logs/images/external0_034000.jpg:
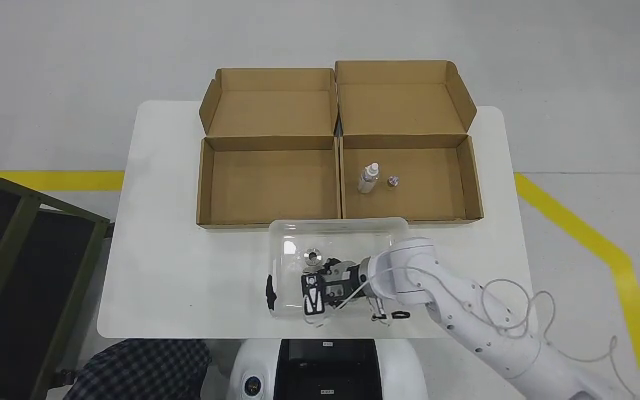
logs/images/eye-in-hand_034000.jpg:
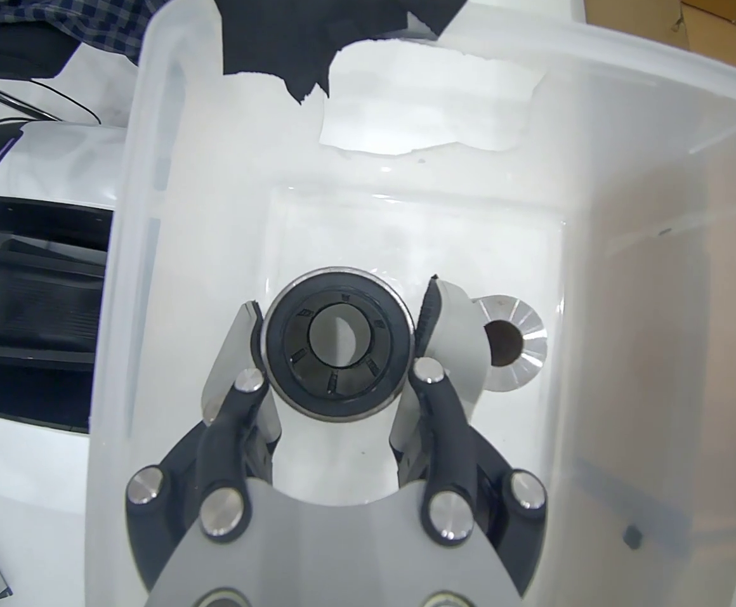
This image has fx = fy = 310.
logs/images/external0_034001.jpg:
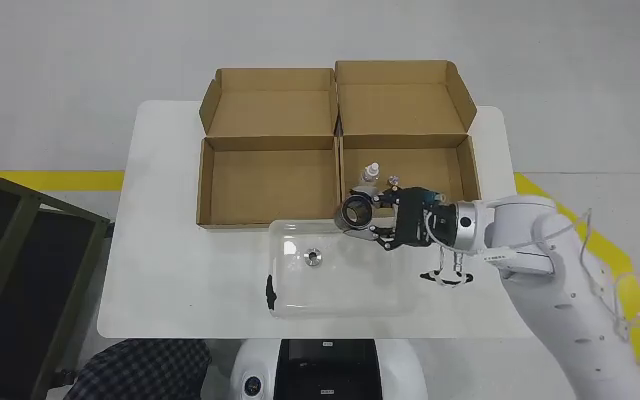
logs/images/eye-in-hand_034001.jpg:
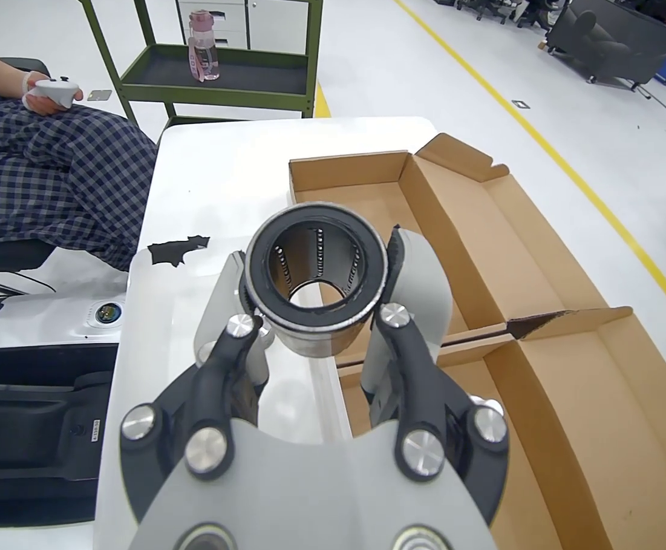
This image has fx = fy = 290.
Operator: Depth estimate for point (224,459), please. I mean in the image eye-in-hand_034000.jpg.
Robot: 2.5in
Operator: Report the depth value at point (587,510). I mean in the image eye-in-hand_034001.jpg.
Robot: 10.3in
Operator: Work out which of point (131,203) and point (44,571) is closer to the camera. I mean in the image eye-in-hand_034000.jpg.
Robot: point (131,203)
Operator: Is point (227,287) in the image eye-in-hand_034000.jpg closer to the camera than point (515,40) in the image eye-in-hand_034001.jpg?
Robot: yep
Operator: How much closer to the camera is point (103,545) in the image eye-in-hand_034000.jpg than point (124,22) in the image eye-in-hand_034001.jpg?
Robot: 80.4in
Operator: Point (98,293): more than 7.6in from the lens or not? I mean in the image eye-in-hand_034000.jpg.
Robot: yep
